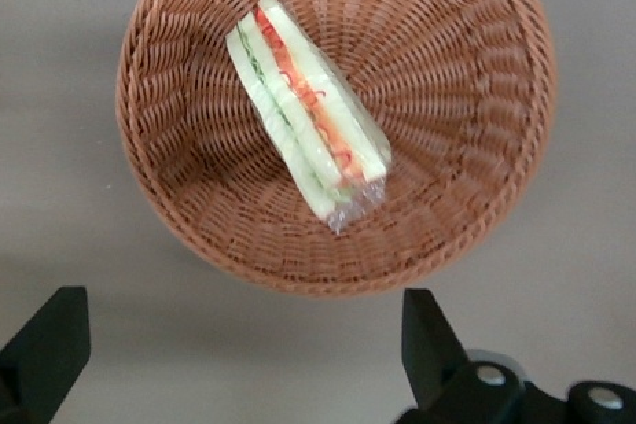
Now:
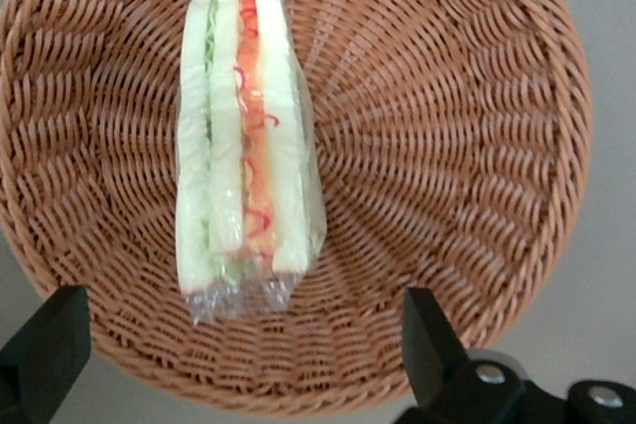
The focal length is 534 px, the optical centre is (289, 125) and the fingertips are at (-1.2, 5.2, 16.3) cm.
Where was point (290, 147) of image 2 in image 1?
[340, 104]
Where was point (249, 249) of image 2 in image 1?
[346, 176]
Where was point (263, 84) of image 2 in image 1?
[303, 74]
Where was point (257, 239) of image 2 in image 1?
[348, 168]
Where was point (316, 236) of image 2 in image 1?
[384, 149]
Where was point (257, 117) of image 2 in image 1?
[310, 96]
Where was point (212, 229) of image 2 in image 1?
[320, 176]
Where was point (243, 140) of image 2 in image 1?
[309, 115]
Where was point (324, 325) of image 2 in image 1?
[422, 206]
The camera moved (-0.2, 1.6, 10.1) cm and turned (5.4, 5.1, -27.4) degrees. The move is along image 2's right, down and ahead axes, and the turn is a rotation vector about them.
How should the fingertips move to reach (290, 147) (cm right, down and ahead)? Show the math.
In image 1: (340, 104)
Lens distortion: small
Corrected for the turn = (340, 104) rotated by (-5.4, -5.1, 27.4) degrees = (286, 167)
Disparity in y = 167 - 147 = 20 px
Pixels from centre = 167 - 125 = 42 px
Depth = (focal length * move down - pixels from centre * move ahead) / disparity = (534 * 1.6 - 42 * 10.1) / 20 = (854.4 - 424.2) / 20 = 430.2 / 20 = 21.5 cm
Right of the camera = (x - centre x) * depth / focal length = (290 - 289) * 21.5 / 534 = 0.0 cm
Down from the camera = (y - centre y) * depth / focal length = (147 - 125) * 21.5 / 534 = 0.9 cm
From the fingertips = (right, down, depth) - fingertips = (0.0, 0.9, 21.5) - (-1.2, 5.2, 16.3) = (1.2, -4.3, 5.2) cm
Between the fingers? no
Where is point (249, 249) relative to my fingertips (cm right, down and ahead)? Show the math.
In image 1: (346, 176)
Lens distortion: small
Corrected for the turn = (346, 176) rotated by (-5.4, -5.1, 27.4) degrees = (258, 235)
Disparity in y = 235 - 249 = -14 px
Pixels from centre = 235 - 125 = 110 px
Depth = (focal length * move down - pixels from centre * move ahead) / disparity = (534 * 1.6 - 110 * 10.1) / (-14) = (854.4 - 1111) / (-14) = -256.6 / (-14) = 18.3 cm
Right of the camera = (x - centre x) * depth / focal length = (249 - 289) * 18.3 / 534 = -1.4 cm
Down from the camera = (y - centre y) * depth / focal length = (249 - 125) * 18.3 / 534 = 4.2 cm
From the fingertips = (right, down, depth) - fingertips = (-1.4, 4.2, 18.3) - (-1.2, 5.2, 16.3) = (-0.2, -1.0, 2.0) cm
Between the fingers? no
